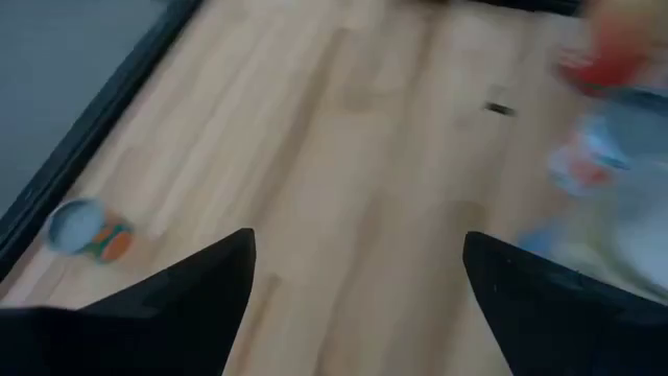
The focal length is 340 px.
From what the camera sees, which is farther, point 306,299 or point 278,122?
point 278,122

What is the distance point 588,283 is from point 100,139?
572 millimetres

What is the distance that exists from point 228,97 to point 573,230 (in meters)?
0.466

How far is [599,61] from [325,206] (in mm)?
300

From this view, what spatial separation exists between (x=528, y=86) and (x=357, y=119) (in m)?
0.255

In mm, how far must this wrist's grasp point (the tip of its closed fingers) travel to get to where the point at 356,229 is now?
301

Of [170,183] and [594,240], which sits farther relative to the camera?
[170,183]

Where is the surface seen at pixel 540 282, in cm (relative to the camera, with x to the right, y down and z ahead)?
(4.5, 2.0, 7.5)

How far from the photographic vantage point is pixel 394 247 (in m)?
0.398

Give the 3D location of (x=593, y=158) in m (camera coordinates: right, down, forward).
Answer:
(0.173, -0.022, 0.225)

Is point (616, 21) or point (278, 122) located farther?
point (278, 122)

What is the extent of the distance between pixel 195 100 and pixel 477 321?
0.477 metres

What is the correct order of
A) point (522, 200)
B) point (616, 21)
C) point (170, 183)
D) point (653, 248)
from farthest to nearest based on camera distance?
point (170, 183) > point (522, 200) > point (616, 21) > point (653, 248)

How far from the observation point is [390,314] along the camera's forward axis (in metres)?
0.368

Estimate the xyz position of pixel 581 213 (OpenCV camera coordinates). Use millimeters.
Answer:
(121, 11, 165)

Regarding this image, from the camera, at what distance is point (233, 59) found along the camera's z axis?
1.760 ft

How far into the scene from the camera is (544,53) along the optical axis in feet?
1.670

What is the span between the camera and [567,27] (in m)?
0.529

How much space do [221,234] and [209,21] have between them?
15.27 inches

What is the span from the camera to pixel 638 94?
0.730ft

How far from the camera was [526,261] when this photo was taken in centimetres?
8.3

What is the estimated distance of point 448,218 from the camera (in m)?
0.409

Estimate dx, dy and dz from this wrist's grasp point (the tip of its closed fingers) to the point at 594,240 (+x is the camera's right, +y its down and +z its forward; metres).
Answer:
(0.109, 0.004, 0.045)

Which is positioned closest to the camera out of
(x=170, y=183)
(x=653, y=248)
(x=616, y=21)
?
(x=653, y=248)

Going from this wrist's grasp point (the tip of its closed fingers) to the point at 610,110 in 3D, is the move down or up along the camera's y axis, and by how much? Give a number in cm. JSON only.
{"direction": "up", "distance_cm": 7.2}

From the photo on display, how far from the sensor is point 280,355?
357 mm

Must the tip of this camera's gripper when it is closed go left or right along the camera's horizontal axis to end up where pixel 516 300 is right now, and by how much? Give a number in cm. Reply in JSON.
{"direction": "right", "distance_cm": 3.4}
